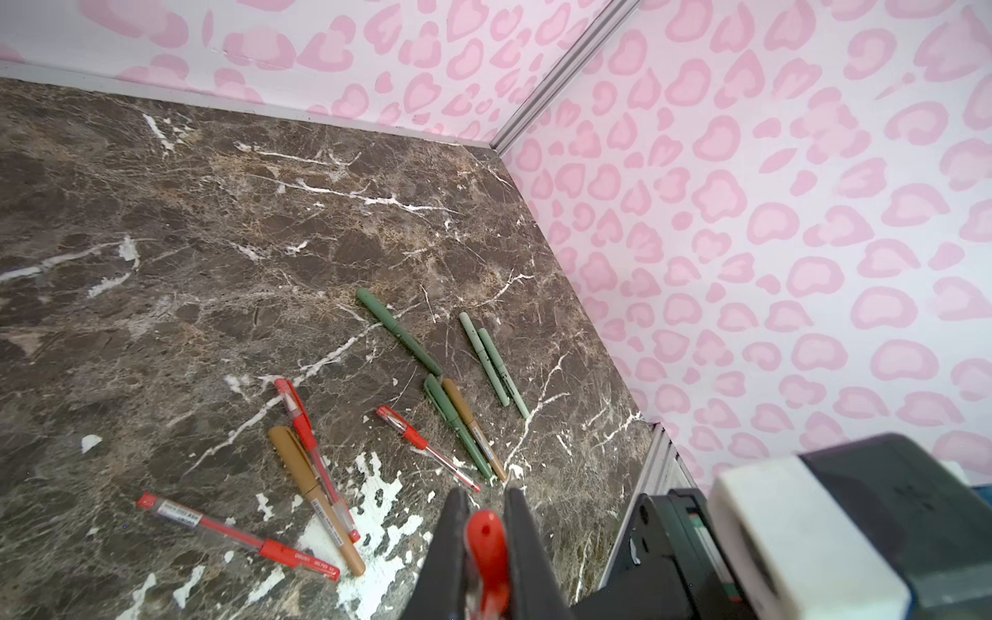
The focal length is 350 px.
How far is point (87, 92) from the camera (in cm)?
31.2
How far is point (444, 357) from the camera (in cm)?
45.8
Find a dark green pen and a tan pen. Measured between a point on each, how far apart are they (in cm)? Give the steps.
Dark green pen: pixel (432, 386), depth ≈ 41.5 cm
Tan pen: pixel (284, 440), depth ≈ 29.3 cm
Gap across the image ≈ 10.8 cm
Depth gap = 41.5 − 29.3 = 12.2 cm
Distance = √(gap across the image² + depth gap²) = √(10.8² + 12.2²) = 16.3 cm
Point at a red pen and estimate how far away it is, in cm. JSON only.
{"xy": [294, 405], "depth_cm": 31.2}
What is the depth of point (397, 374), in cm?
40.3
